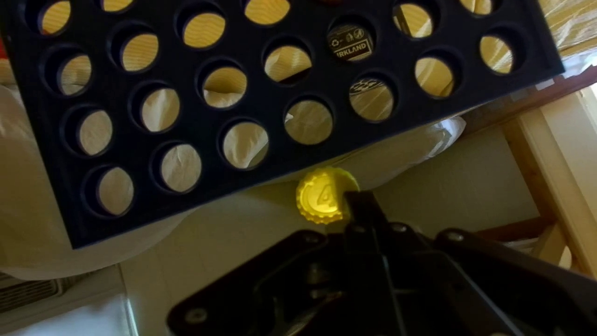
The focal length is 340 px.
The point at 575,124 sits 141 centimeters from the camera.
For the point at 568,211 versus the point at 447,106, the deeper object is the point at 568,211.
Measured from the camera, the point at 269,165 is 17 centimeters away.
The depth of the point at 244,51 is 17 centimeters.
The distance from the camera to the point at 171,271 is 129 centimeters.
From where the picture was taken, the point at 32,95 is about 17 centimeters away.
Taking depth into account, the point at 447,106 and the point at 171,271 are 131 centimeters apart.
